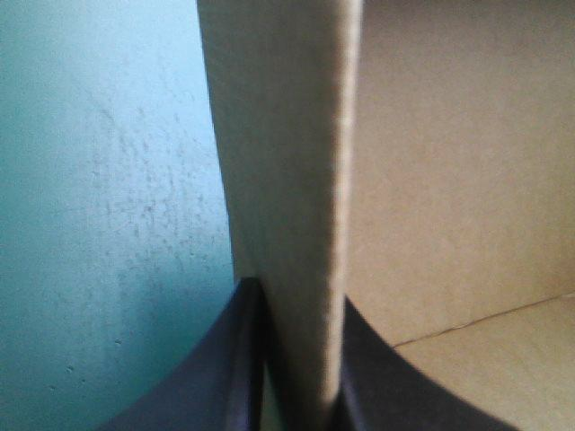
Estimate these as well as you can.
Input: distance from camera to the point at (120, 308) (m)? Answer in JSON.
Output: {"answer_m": 0.307}
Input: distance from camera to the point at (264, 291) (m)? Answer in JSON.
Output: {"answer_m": 0.106}
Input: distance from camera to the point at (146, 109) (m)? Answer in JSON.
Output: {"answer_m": 0.373}
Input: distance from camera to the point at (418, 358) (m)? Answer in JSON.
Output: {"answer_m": 0.207}
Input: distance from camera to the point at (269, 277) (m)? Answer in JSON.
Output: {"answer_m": 0.098}
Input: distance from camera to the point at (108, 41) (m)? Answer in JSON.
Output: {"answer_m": 0.384}
